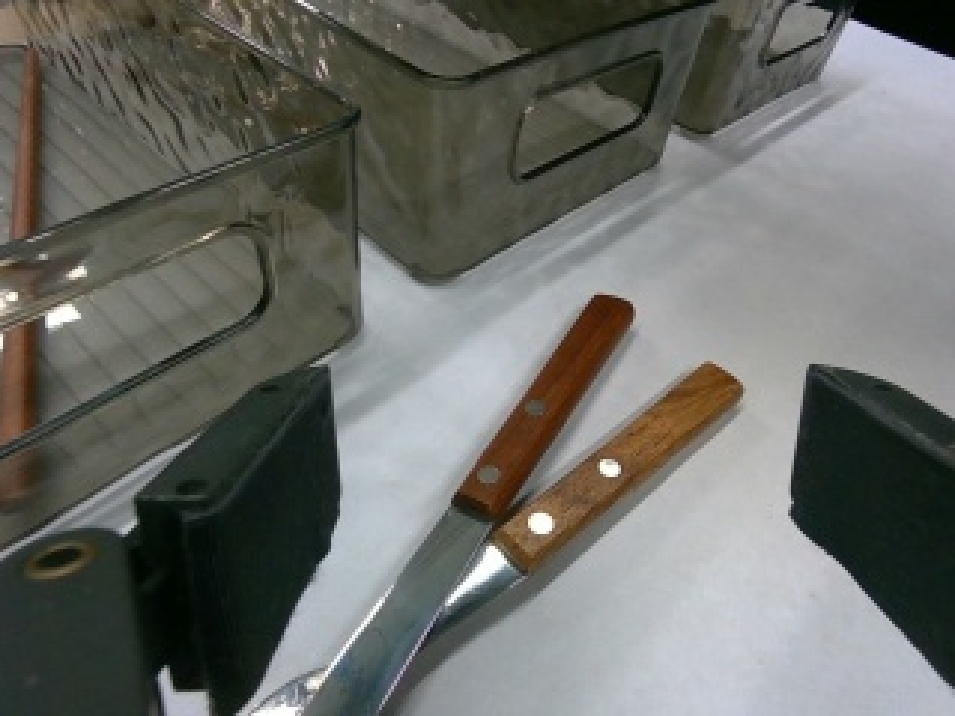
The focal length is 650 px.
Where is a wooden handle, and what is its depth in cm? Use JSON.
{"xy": [514, 454], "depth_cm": 17.3}
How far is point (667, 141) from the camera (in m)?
0.327
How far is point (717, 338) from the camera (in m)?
0.233
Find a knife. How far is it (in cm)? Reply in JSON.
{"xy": [365, 672], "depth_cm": 13.7}
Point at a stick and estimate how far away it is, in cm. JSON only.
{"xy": [13, 478], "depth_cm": 14.0}
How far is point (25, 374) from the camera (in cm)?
17.4
